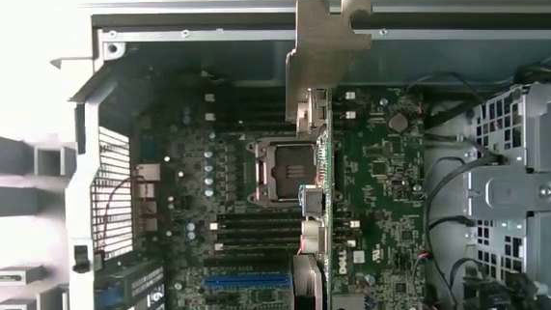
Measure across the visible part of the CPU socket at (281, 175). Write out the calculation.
True span ≈ 7.4 cm
Endpoints: (281, 137), (282, 205)
Apparent span = √((282 − 281)² + (205 − 137)²) = 68 px
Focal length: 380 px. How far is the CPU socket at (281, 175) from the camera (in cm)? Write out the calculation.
Distance = focal length × true span / apparent span = 380 × 7.4 / 68 = 41.4 cm
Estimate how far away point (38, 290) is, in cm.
42.0
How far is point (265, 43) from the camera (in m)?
0.297
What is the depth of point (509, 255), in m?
0.369
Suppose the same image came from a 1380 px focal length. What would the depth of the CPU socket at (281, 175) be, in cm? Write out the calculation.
Distance = focal length × true span / apparent span = 1380 × 7.4 / 68 = 150.2 cm
